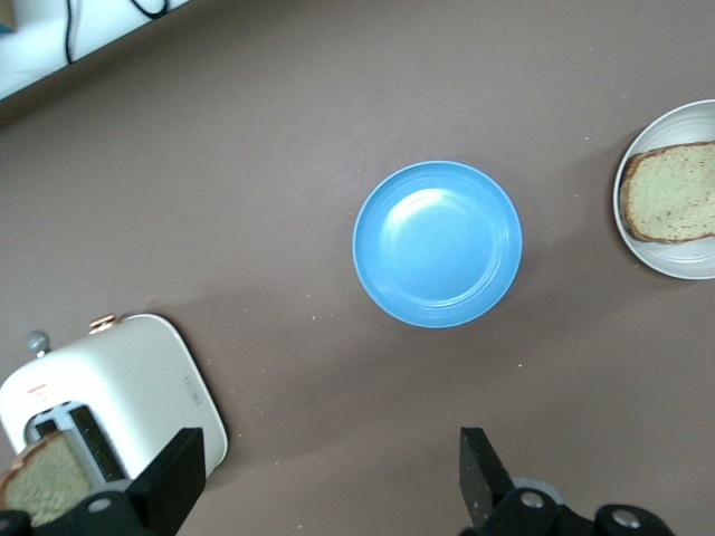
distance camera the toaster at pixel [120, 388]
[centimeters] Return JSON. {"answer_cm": 43.7}
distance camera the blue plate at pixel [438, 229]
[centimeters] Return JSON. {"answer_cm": 52.8}
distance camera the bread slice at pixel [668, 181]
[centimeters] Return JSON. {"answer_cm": 48.4}
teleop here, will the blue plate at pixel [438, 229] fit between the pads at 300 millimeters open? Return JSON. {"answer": true}
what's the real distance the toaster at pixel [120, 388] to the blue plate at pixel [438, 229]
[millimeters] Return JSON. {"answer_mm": 391}
